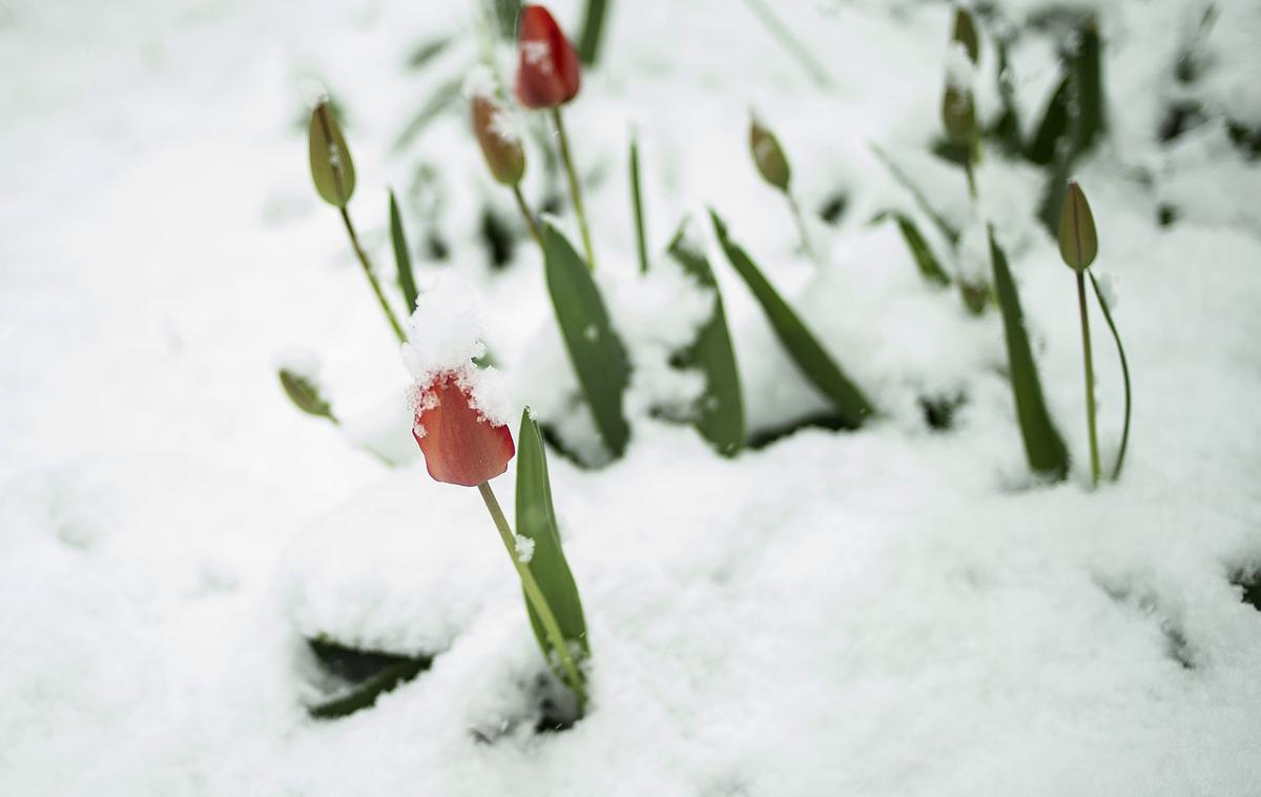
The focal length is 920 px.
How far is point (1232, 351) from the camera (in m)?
0.468
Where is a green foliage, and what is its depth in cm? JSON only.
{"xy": [548, 554], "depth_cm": 33.0}
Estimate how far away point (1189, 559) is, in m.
0.374
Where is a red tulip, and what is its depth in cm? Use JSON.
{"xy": [459, 435], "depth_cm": 27.2}
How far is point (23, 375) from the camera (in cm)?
55.4
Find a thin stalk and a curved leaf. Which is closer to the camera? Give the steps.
Thin stalk: pixel (535, 593), depth ≈ 32.2 cm
Curved leaf: pixel (1027, 379), depth ≈ 40.4 cm
Compare the depths: 32.2 < 40.4
Closer: thin stalk
